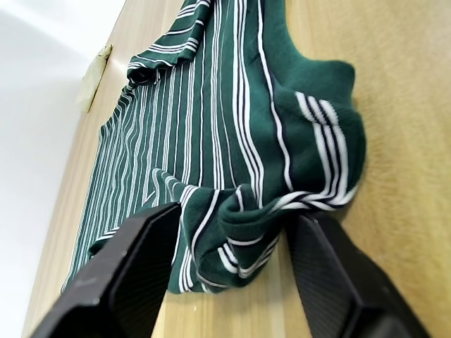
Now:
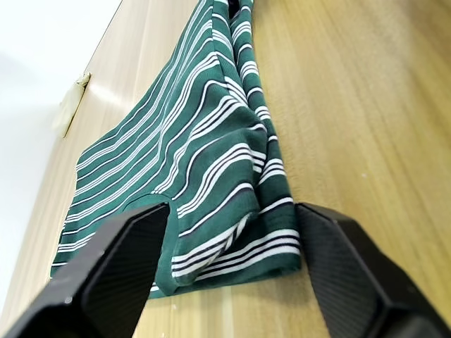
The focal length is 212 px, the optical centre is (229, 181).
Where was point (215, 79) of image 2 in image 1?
moved
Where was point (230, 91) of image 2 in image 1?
moved
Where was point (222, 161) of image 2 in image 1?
moved
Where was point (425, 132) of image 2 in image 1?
out of view
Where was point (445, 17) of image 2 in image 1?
out of view
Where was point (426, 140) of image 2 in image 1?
out of view
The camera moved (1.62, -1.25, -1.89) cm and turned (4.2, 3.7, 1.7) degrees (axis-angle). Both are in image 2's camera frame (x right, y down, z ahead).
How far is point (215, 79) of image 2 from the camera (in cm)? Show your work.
Same point in image 1: it moved, so can't triangulate
Estimated depth ≈ 13.2 cm
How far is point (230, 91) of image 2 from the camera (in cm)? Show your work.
Same point in image 1: it moved, so can't triangulate
Estimated depth ≈ 13.0 cm
